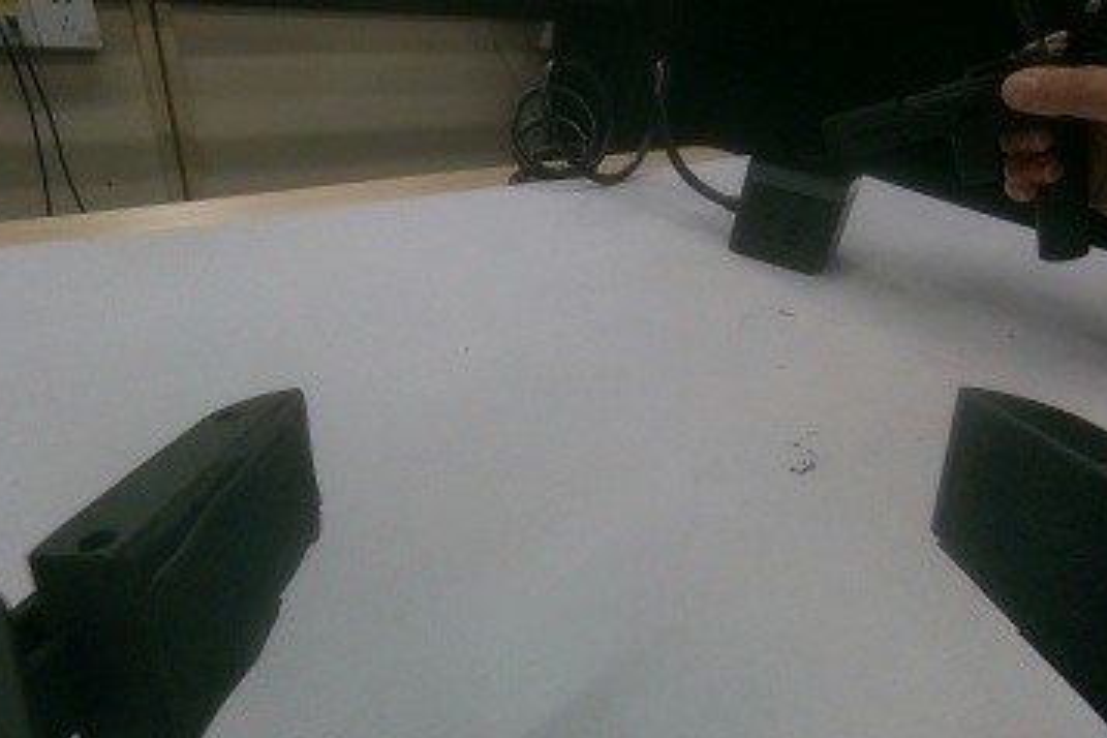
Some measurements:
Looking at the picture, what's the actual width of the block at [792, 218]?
~6.2 centimeters.

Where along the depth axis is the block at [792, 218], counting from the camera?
~39.0 centimeters.

